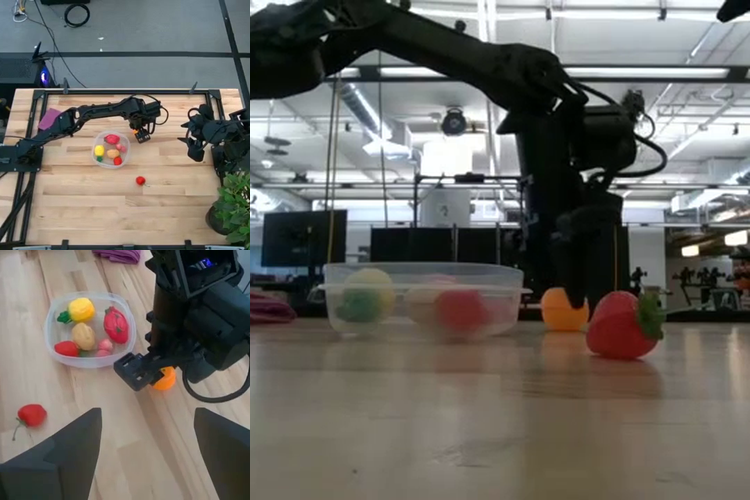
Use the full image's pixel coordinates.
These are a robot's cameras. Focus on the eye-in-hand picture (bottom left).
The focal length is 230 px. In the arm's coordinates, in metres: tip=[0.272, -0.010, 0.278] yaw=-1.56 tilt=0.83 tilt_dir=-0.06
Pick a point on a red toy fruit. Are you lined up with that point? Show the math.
Red toy fruit: at (32, 414)
Spot straight below the gripper: (123, 468)
Error right in the picture: about -0.154 m
Error up in the picture: about 0.079 m
Picture right, in the arm's axes = (cos(yaw), sin(yaw)) = (cos(-1.56), sin(-1.56)) = (0.011, -1.000)
Picture up, in the arm's axes = (-sin(yaw), cos(yaw)) = (1.000, 0.011)
Move = error right * picture right + error up * picture up = -0.154 * (0.011, -1.000) + 0.079 * (1.000, 0.011) = (0.077, 0.155) m
Target = tip + move = (0.272, -0.010) + (0.077, 0.155) = (0.349, 0.145) m
Length of the move = sqrt(0.077^2 + 0.155^2) = 0.173 m
Lined up (within 0.02 m)? 0.173 >= 0.02, so no
